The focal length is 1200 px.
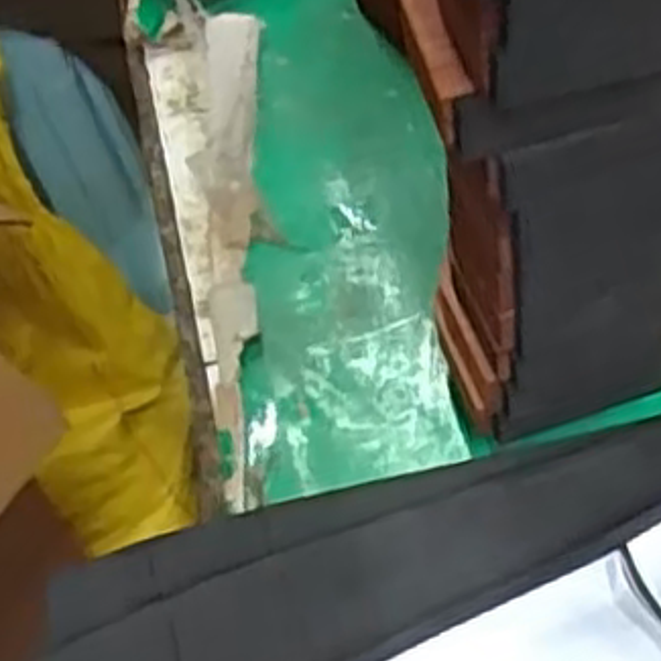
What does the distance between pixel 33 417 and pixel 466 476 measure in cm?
30.8

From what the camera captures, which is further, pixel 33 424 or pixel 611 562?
pixel 33 424

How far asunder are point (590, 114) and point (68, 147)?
2.835 feet

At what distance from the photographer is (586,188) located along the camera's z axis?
10.47 inches

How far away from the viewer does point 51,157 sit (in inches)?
41.23

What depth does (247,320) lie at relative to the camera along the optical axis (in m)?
0.392

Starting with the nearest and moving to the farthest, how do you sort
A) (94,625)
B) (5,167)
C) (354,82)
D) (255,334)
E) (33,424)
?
(94,625) → (255,334) → (354,82) → (33,424) → (5,167)

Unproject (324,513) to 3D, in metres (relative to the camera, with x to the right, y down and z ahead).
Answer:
(-0.001, 0.050, 0.347)

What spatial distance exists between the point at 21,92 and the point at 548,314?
0.785 m

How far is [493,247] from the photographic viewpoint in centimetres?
28.1

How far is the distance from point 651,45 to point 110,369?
787 mm

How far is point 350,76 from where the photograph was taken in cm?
47.4

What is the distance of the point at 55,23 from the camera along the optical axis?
0.970m

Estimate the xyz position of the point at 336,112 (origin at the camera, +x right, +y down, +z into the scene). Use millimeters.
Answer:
(2, -85, 464)

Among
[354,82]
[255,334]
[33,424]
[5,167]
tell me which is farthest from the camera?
[5,167]

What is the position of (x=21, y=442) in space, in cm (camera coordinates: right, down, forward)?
(-14.4, 5.0, 59.5)

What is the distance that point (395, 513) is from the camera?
1.121 ft

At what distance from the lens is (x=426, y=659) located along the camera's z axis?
314mm

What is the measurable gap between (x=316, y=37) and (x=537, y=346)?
0.751ft

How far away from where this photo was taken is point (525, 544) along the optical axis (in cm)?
32.6

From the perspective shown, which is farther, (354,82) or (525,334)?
(354,82)

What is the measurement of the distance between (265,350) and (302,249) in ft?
0.141

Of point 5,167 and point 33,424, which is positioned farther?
point 5,167
